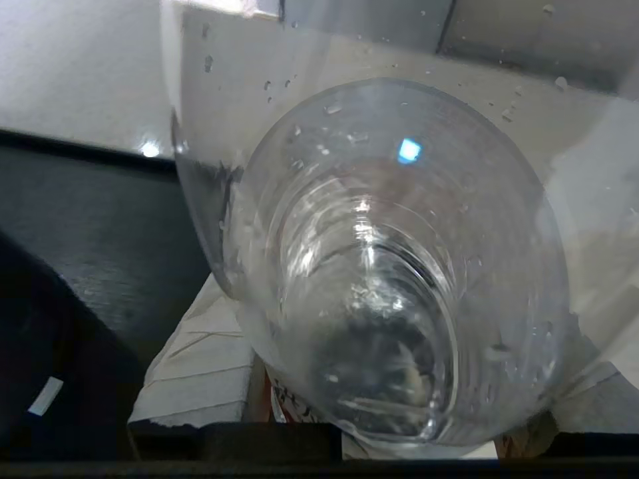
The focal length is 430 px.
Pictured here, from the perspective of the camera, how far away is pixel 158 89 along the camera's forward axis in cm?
35.1

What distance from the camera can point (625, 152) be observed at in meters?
0.34

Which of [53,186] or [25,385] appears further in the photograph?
[53,186]

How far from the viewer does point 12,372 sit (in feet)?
0.67

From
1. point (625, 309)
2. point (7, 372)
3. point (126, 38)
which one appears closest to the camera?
point (7, 372)

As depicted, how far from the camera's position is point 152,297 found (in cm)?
26.2

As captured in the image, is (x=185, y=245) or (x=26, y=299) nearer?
(x=26, y=299)

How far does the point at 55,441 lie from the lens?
0.22 metres

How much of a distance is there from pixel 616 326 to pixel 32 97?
45.8 cm

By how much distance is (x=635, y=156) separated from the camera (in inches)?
13.19

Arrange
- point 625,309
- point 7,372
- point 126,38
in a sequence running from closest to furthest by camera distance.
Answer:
point 7,372 → point 625,309 → point 126,38

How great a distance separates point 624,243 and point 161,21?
1.396ft

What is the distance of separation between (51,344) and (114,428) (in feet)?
0.18

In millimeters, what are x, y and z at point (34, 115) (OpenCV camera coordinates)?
(-218, -95, 332)

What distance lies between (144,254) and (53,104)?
0.17 m

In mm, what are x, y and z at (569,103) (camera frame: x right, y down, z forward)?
(213, -116, 358)

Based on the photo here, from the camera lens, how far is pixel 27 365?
0.21 meters

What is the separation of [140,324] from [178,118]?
0.16 m

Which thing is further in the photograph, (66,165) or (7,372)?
(66,165)

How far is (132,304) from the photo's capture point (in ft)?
0.85

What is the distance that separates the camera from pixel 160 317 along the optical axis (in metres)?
0.26

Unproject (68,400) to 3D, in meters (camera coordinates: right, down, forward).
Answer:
(-0.134, 0.086, 0.231)

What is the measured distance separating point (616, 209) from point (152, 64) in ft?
1.27
